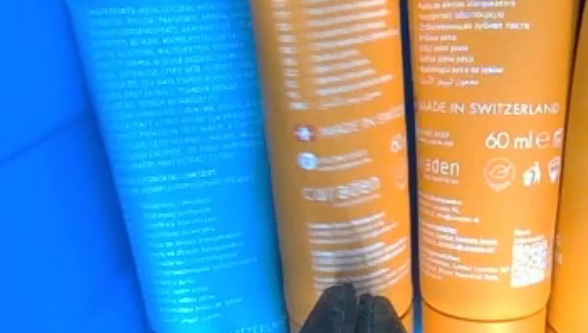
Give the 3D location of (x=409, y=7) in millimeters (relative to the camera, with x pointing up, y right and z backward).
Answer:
(32, 24, -150)

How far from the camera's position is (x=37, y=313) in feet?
0.44

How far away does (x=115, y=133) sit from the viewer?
15.8 centimetres

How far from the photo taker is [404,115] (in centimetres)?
15.3

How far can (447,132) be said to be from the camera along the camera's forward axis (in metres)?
0.15

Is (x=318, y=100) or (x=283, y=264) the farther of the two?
(x=283, y=264)

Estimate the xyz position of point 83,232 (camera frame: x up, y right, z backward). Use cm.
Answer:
(-1.4, -4.3, -15.3)

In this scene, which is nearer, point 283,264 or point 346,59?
point 346,59

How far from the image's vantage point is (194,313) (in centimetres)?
16.4

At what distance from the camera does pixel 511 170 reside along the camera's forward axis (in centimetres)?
14.6

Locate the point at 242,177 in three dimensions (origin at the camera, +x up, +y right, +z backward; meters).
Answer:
(-0.003, -0.011, -0.160)

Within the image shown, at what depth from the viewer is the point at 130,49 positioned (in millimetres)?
153

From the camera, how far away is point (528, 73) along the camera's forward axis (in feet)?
0.46

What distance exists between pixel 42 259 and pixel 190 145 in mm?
38

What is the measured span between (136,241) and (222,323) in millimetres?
26

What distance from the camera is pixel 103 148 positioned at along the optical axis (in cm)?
16.4

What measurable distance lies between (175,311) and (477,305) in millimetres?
67

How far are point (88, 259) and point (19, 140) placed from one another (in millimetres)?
32

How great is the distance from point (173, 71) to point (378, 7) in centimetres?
4.4

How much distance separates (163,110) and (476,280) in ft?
0.25
